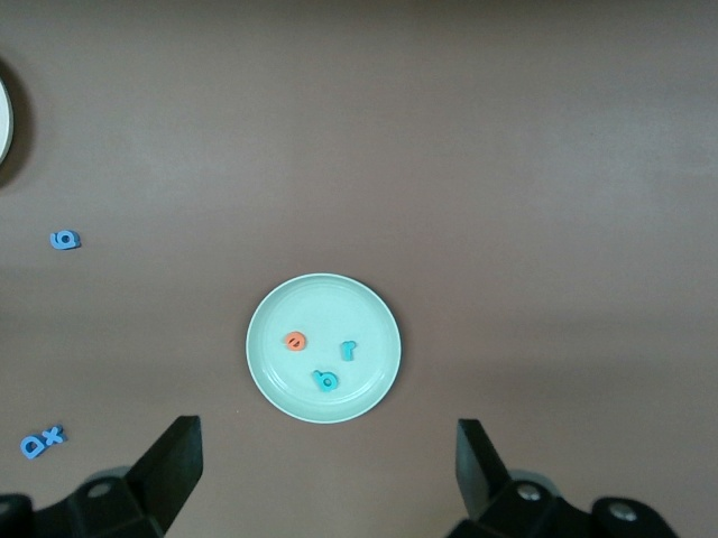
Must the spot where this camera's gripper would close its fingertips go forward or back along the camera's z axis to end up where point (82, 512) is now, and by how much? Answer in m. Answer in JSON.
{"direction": "back", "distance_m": 0.066}

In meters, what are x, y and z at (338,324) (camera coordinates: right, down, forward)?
(-0.031, 0.070, 0.568)

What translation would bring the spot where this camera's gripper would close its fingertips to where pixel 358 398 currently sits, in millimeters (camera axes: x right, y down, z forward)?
(6, 109, 408)

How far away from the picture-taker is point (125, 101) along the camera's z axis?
1.813ft

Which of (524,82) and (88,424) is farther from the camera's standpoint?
(88,424)

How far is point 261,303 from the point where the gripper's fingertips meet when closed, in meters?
0.401

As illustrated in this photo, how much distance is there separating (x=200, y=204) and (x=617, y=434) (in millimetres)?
629

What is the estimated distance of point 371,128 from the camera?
54.4 centimetres

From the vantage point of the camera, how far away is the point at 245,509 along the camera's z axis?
0.610 meters

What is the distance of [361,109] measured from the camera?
541 millimetres

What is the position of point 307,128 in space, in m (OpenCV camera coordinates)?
(-0.068, -0.180, 0.547)

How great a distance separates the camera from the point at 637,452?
1.881 ft

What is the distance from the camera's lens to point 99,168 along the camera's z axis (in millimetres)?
564

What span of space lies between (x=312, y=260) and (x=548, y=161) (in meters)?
0.322

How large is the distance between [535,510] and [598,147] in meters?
0.547

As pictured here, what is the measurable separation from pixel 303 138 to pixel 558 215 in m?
0.336

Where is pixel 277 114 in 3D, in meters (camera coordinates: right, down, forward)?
(-0.106, -0.197, 0.547)

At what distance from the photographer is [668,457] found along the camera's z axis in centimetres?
57.2

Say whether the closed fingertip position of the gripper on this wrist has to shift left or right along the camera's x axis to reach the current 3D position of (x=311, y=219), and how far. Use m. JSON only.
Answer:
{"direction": "left", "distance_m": 0.054}

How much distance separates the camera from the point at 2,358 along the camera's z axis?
59.9cm

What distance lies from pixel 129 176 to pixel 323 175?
25.5 cm

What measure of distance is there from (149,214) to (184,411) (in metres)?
0.273

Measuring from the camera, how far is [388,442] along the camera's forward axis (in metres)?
0.588

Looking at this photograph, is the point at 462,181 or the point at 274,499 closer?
the point at 462,181
